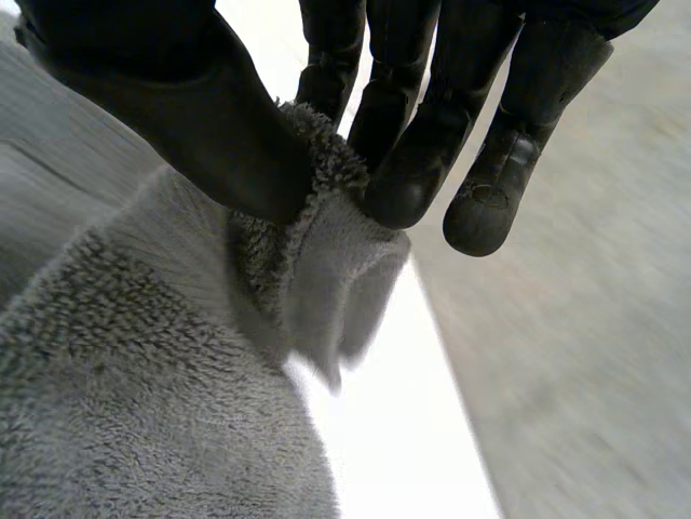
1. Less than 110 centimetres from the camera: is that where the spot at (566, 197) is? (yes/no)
Yes.
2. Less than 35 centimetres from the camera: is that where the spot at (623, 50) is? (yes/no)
No.
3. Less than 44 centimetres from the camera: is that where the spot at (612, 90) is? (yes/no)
No.
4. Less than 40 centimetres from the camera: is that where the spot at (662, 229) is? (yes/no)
No.
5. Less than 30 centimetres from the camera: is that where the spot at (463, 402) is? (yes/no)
No.
